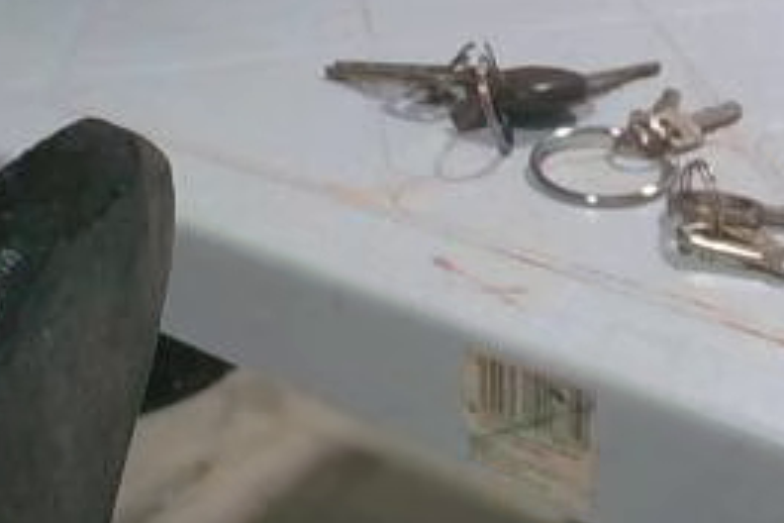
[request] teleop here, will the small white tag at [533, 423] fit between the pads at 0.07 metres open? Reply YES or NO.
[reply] YES
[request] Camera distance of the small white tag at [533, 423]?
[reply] 28.2 centimetres
